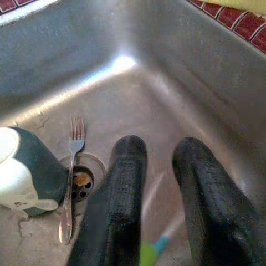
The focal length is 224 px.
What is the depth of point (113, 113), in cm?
33.9
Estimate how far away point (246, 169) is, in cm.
26.5
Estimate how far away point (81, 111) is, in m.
0.344
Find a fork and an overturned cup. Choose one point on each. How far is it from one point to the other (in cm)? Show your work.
Fork: pixel (69, 183), depth ≈ 29.3 cm
Overturned cup: pixel (5, 169), depth ≈ 20.9 cm
Gap across the image ≈ 4.5 cm
Depth gap = 29.3 - 20.9 = 8.4 cm
Total distance = √(gap across the image² + depth gap²) = √(4.5² + 8.4²) = 9.5 cm
